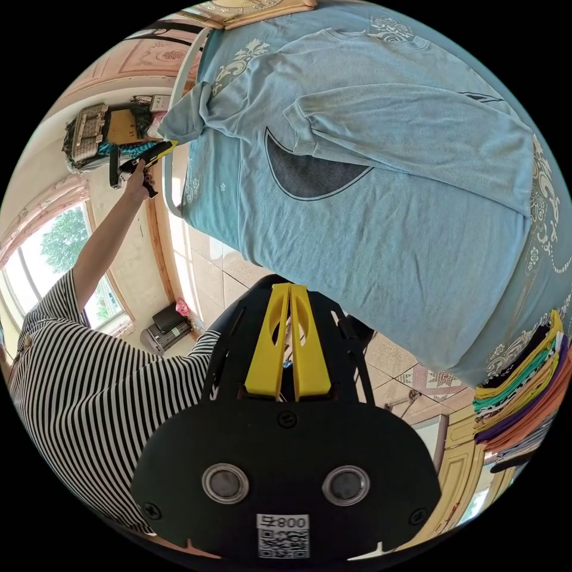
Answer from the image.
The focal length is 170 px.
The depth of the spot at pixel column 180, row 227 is 170.1 cm.
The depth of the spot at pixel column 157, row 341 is 271.3 cm.
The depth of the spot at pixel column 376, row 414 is 4.4 cm.
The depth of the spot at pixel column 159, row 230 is 210.7 cm.
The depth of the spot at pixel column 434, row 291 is 26.1 cm.
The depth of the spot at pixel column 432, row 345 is 29.7 cm.
